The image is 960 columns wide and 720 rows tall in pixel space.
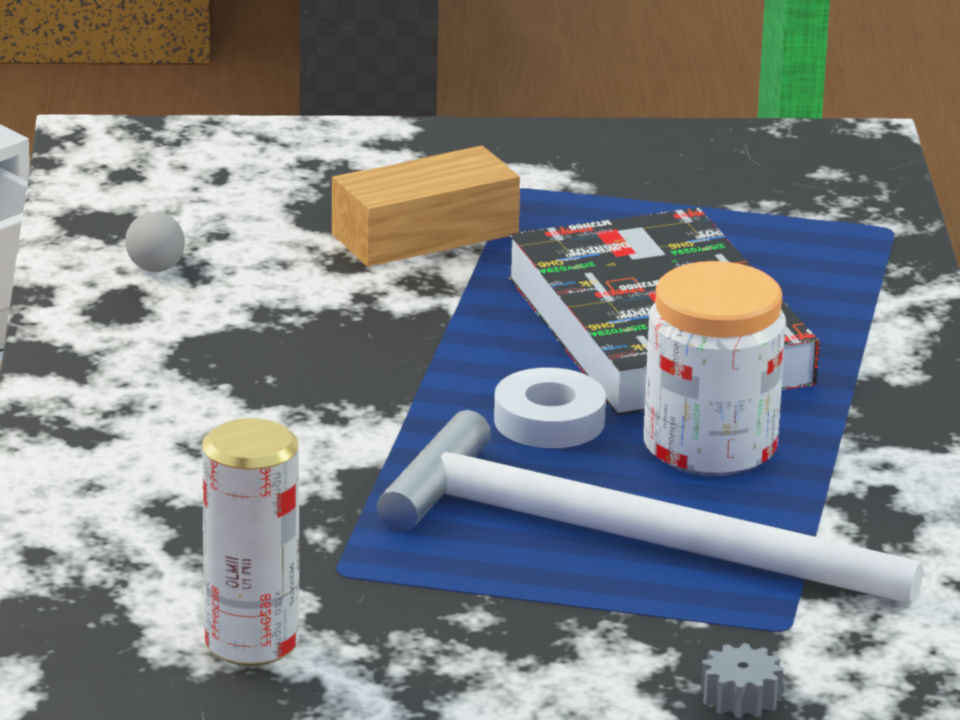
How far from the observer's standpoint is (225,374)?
2.553 m

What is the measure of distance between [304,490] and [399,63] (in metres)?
2.155

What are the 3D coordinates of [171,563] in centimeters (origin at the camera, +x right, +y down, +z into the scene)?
(-18.0, 11.9, 234.7)

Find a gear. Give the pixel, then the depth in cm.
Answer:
[742,680], 221.2 cm

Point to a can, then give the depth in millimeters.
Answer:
(251, 541), 2208 millimeters

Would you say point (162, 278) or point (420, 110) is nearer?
point (162, 278)

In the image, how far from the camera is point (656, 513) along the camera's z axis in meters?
2.362

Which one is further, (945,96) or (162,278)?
(945,96)

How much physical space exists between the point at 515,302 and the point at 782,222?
22.4 centimetres

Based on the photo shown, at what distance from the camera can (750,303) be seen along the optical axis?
241.2 cm

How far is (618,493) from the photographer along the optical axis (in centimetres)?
237.8

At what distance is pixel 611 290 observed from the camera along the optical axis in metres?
2.595

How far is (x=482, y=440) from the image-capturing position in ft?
8.042

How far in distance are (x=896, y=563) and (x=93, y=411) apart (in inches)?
20.65

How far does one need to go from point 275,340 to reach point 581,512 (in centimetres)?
30.8

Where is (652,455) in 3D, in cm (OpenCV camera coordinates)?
(10.6, 5.9, 247.1)

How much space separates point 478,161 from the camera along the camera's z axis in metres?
2.736

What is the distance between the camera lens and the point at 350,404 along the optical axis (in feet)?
8.273

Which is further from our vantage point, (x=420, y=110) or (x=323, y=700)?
(x=420, y=110)
